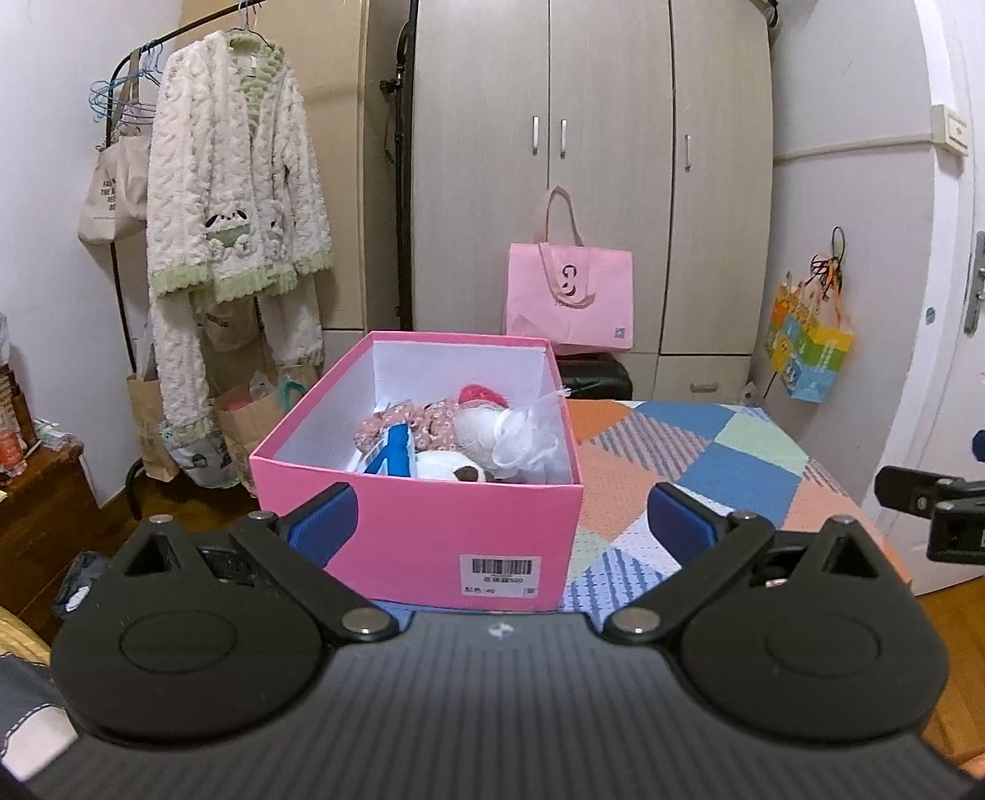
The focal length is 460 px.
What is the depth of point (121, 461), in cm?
112.5
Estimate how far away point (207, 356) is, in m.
1.296
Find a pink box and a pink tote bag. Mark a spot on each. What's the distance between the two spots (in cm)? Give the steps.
Pink box: pixel (415, 543), depth ≈ 26.1 cm
Pink tote bag: pixel (569, 295), depth ≈ 110.0 cm
Gap in the image plane ≈ 37.8 cm
Depth gap = 110.0 − 26.1 = 83.9 cm
Distance = √(gap in the image plane² + depth gap²) = √(37.8² + 83.9²) = 92.0 cm
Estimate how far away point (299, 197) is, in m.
1.039
